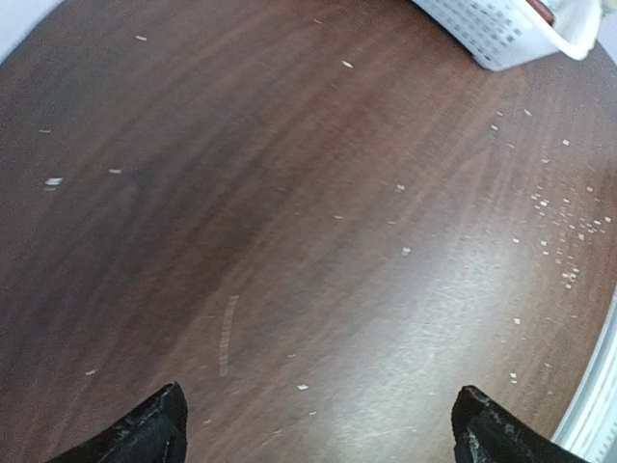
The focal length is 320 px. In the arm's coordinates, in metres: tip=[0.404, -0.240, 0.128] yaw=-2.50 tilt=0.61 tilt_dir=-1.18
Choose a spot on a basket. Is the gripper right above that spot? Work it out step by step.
Basket: pixel (504, 33)
Spot straight below the gripper: (289, 348)
Gap right in the picture ≈ 0.171 m
Gap up in the picture ≈ 0.251 m
Picture right, in the arm's axes = (cos(yaw), sin(yaw)) = (cos(-2.50), sin(-2.50)) = (-0.801, -0.598)
Picture up, in the arm's axes = (-sin(yaw), cos(yaw)) = (0.598, -0.801)
Move = gap right · picture right + gap up · picture up = 0.171 · (-0.801, -0.598) + 0.251 · (0.598, -0.801) = (0.013, -0.303) m
Target = tip + move = (0.404, -0.240) + (0.013, -0.303) = (0.417, -0.543) m
Length of the move = √(0.013² + (-0.303)²) = 0.303 m
Lined up (within 0.02 m)? 0.303 ≥ 0.02, so no
